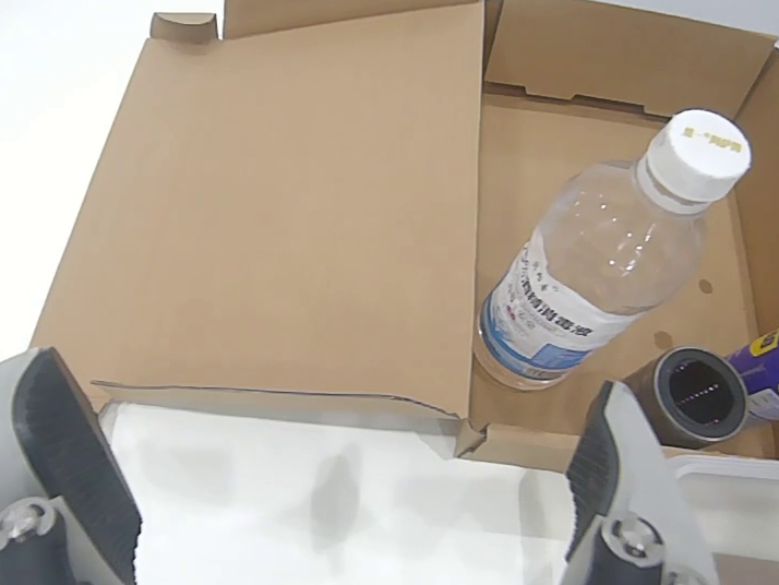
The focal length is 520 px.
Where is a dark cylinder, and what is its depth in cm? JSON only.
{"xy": [690, 394], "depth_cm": 27.2}
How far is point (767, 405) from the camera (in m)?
0.27
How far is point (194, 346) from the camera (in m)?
0.31
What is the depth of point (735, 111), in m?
0.39
